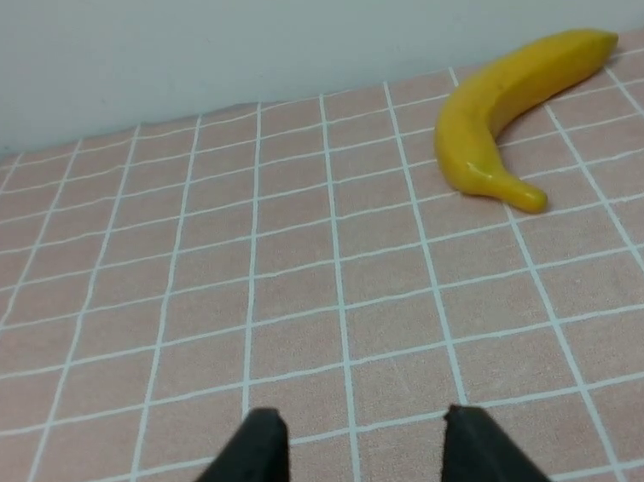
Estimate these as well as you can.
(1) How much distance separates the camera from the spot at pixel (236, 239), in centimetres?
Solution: It's 43 centimetres away.
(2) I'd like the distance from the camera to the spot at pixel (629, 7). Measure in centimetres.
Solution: The camera is 52 centimetres from the spot at pixel (629, 7).
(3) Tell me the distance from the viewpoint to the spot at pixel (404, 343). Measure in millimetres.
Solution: 337 millimetres.
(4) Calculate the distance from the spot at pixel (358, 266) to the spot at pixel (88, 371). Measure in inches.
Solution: approx 5 inches
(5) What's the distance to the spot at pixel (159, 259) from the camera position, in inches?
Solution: Depth: 17 inches.
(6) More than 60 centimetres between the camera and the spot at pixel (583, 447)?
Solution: no
